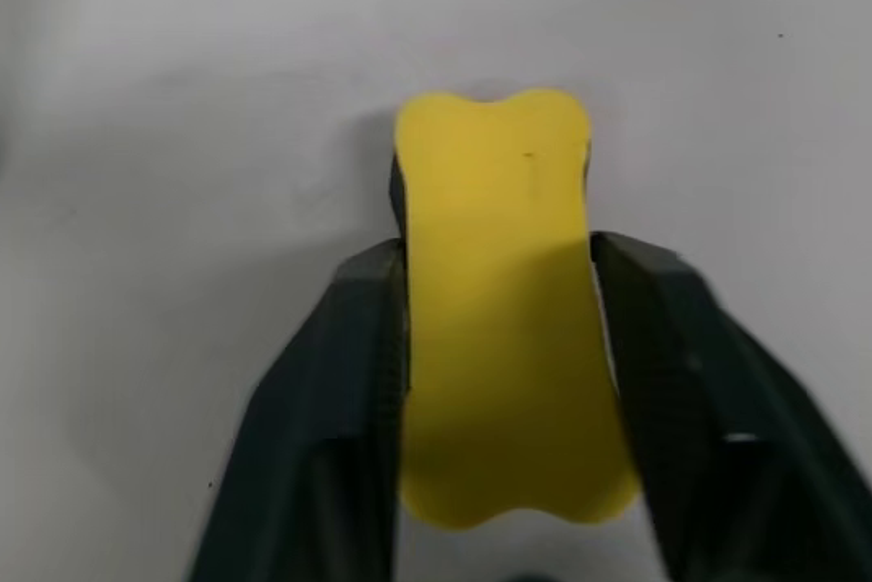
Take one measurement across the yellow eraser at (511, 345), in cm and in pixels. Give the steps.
True span ~ 6.0 cm
Edge pixels: (500, 99), (519, 508)
Span in the image = sqrt((519 - 500)**2 + (508 - 99)**2) = 409 px
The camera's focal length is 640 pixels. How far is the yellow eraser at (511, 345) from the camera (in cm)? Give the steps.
Depth = focal length * true span / span in the image = 640 * 6.0 / 409 = 9.4 cm
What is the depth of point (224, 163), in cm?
11.9
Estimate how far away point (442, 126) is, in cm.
10.2
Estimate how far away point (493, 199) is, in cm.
9.6
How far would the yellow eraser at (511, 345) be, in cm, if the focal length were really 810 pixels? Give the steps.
Depth = focal length * true span / span in the image = 810 * 6.0 / 409 = 11.9 cm
